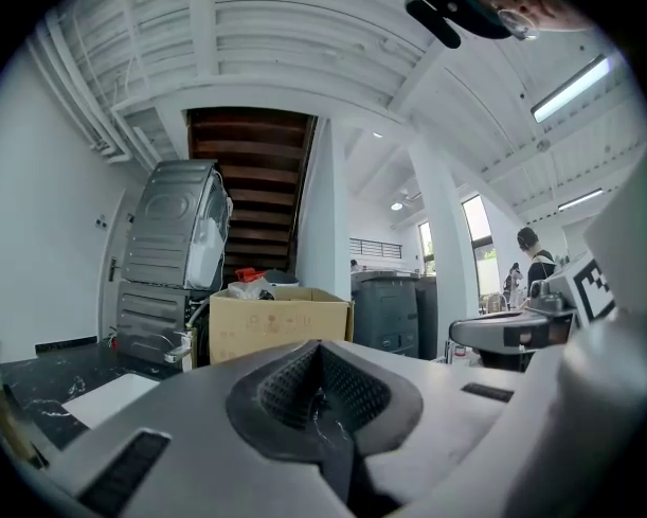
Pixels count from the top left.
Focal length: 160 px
Operator: Give me the range from the camera to the spot at pixel column 378, row 231.
Robot: about 265.8 in
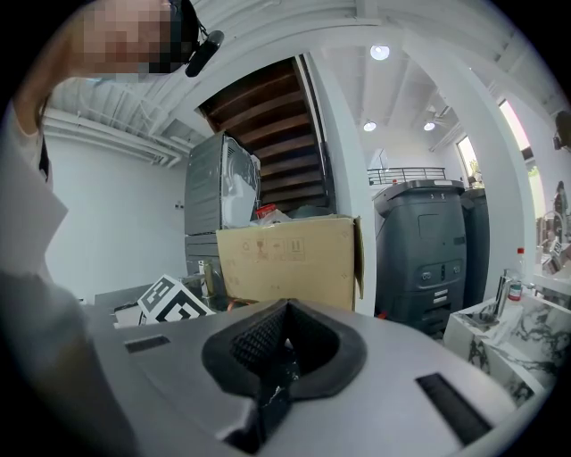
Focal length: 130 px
Operator: Give me the range from the camera to the spot at pixel column 318, row 192.
Robot: about 86.4 in
